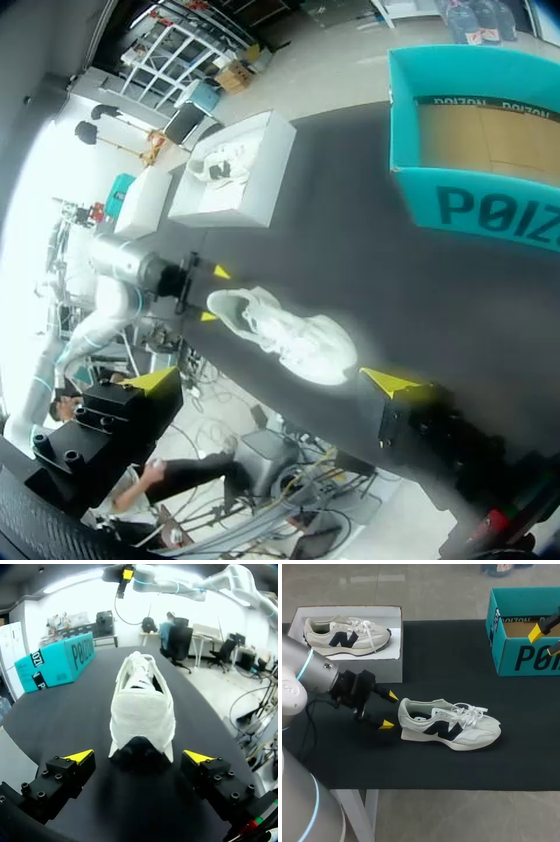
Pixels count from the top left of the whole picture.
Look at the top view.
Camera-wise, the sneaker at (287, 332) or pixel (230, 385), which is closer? sneaker at (287, 332)
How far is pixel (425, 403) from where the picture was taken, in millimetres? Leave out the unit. 66
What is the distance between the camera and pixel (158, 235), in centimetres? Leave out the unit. 101.6
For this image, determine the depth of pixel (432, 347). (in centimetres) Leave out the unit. 30.2
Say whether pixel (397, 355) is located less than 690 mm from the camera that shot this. Yes.
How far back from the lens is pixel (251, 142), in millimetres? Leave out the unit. 585
